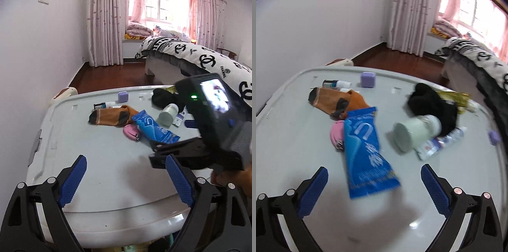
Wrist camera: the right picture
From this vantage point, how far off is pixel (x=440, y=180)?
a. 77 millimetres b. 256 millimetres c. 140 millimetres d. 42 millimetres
a. 77 millimetres
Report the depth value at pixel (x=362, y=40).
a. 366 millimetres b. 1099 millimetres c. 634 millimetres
b. 1099 millimetres
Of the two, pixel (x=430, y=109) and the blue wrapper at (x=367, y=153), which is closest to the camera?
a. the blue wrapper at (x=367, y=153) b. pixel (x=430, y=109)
a. the blue wrapper at (x=367, y=153)
